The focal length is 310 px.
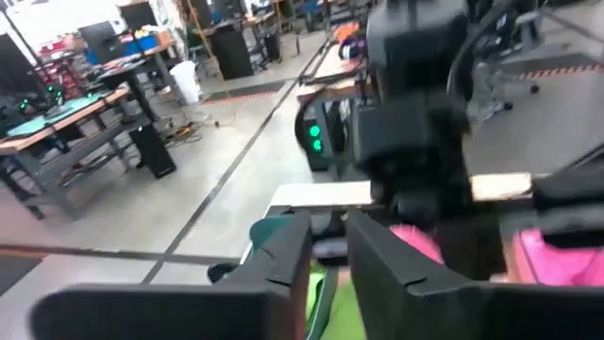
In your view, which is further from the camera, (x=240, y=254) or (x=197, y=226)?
(x=197, y=226)

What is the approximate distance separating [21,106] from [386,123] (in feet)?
13.651

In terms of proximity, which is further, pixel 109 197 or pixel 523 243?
pixel 109 197

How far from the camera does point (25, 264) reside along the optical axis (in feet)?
8.142

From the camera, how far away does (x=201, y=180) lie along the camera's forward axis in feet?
9.801

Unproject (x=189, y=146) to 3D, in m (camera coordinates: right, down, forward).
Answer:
(-1.421, -0.320, 3.777)

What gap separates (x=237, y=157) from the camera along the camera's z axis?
323.6cm

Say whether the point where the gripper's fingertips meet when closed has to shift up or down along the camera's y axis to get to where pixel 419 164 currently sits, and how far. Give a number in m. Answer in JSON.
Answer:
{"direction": "up", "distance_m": 0.024}

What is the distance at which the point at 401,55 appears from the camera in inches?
7.70

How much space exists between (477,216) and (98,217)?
3369 millimetres

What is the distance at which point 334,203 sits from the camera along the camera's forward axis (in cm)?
80.3

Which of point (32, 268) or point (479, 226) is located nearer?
point (479, 226)

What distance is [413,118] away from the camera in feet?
0.535

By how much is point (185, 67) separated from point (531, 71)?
476.8 cm

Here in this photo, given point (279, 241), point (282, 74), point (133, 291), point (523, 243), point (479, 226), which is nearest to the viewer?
point (133, 291)

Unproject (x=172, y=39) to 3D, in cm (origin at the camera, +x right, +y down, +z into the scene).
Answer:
(-223.0, -225.7, 513.3)

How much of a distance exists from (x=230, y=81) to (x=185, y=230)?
411.9 centimetres

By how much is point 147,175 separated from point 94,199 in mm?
562

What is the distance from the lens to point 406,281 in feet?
0.199

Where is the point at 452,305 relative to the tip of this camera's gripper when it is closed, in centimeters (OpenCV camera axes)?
(1.2, 0.1, -6.5)

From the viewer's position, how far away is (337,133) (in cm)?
221.2

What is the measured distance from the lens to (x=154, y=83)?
5.053 metres

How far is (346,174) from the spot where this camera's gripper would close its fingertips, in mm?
2234

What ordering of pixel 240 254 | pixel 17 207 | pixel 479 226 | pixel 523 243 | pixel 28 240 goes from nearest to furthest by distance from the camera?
pixel 479 226 < pixel 523 243 < pixel 240 254 < pixel 28 240 < pixel 17 207

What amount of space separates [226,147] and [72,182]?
1.601 m

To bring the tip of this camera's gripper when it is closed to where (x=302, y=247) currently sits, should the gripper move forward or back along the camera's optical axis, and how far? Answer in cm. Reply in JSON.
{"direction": "back", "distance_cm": 3.4}

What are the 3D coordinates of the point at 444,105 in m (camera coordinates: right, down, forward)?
(0.075, -0.036, 0.162)
